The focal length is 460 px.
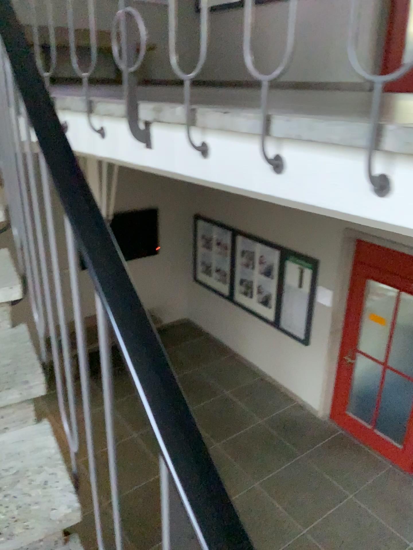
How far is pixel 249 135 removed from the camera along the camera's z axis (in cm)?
119

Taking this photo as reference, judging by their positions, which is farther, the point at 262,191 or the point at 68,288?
the point at 262,191

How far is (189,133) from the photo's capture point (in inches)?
55.0

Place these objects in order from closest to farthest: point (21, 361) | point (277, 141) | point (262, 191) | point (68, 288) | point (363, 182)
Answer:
point (68, 288), point (363, 182), point (277, 141), point (262, 191), point (21, 361)

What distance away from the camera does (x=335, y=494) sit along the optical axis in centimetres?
475

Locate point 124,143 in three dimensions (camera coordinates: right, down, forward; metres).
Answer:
(-0.30, -0.47, 1.71)

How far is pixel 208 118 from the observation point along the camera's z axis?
1.27 meters

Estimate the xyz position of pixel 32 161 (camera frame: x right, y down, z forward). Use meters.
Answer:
(-0.43, -0.27, 1.15)

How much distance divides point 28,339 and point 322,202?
0.95 m

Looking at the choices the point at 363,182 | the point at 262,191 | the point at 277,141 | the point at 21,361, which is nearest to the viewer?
the point at 363,182

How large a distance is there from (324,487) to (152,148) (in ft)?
14.7

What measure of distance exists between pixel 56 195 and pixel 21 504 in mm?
741

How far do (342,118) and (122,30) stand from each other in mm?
818

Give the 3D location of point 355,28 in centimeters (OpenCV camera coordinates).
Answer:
(135, -218, 415)

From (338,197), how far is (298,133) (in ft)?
0.57

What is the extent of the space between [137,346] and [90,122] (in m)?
1.50

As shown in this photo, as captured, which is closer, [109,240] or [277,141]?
[109,240]

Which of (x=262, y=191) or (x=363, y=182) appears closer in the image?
(x=363, y=182)

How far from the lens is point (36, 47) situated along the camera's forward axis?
72.8 inches

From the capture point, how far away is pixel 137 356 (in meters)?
0.52

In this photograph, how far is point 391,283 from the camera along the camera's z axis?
4648 millimetres

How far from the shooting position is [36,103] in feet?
3.08

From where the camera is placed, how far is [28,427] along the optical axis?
127cm
